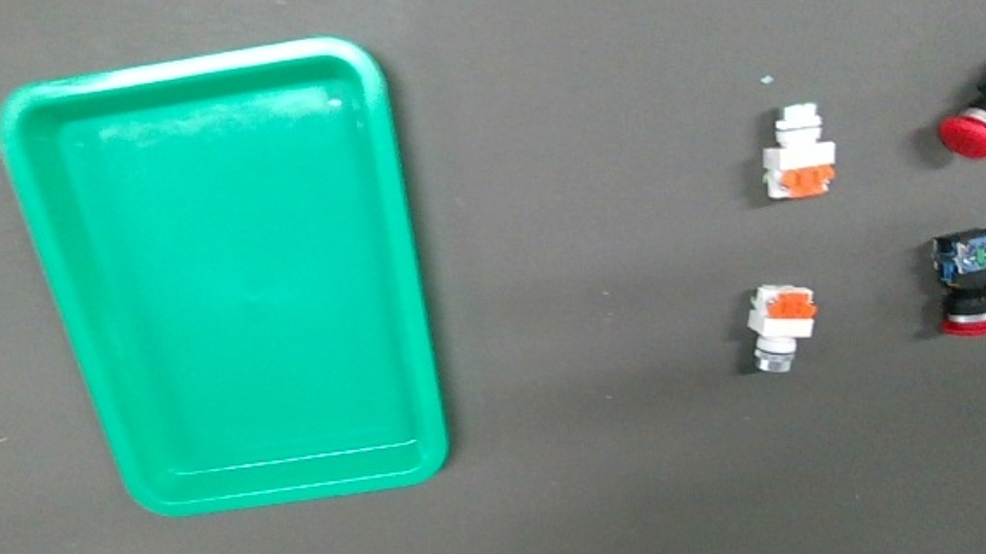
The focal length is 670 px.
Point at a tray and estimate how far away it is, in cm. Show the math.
Location: (240, 286)
Endpoints: (184, 59), (261, 506)
Size in pixels = sqrt((261 - 184)^2 + (506 - 59)^2) = 454 px
Real size ≈ 33.5 cm
Depth = focal length * real size / size in pixels = 670 * 33.5 / 454 = 49.4 cm
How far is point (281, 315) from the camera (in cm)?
52.0
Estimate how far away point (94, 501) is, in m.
0.577
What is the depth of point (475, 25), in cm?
45.2
